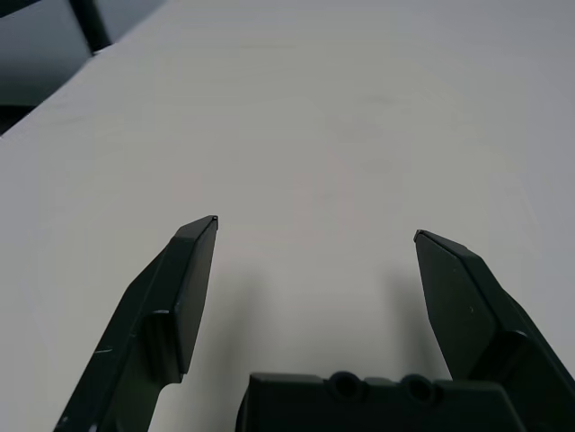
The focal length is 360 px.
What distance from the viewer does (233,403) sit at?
0.143m

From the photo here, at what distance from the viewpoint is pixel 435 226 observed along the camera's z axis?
201 mm

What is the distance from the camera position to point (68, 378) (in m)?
0.152

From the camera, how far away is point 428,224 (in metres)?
0.202
